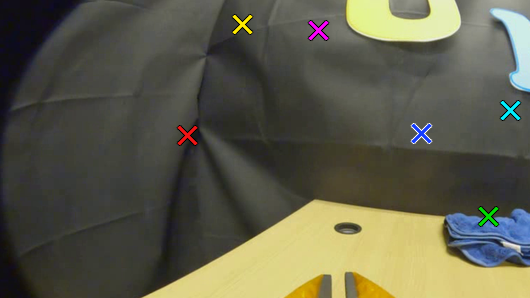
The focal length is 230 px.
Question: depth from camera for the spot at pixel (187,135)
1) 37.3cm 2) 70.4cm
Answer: 2

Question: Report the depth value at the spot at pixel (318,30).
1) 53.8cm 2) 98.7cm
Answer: 1

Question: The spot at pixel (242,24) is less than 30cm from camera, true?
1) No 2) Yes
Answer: 1

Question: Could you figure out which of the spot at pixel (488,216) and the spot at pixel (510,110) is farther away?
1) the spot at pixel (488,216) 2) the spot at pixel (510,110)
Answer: 1

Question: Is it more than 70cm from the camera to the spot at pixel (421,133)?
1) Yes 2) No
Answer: 2

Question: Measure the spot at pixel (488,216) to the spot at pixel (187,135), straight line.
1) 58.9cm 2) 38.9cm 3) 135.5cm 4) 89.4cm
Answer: 4

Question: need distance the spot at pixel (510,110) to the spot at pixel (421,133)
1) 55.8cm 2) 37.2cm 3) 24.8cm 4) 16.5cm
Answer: 3

